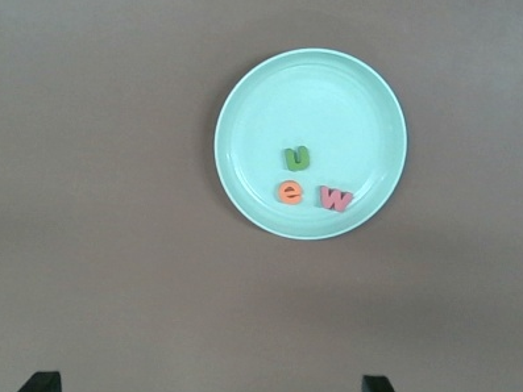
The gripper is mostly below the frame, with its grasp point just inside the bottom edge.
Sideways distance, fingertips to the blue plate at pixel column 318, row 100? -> I need to move sideways to line up with the blue plate at pixel column 318, row 100, and the move is 0.085 m to the right.
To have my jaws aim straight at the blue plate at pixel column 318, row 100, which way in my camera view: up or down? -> Per the wrist feed, pointing the jaws at the blue plate at pixel column 318, row 100 needs a move up.
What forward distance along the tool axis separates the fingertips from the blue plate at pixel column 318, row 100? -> In the pointing direction, the distance still to close between the jaws and the blue plate at pixel column 318, row 100 is 0.380 m.
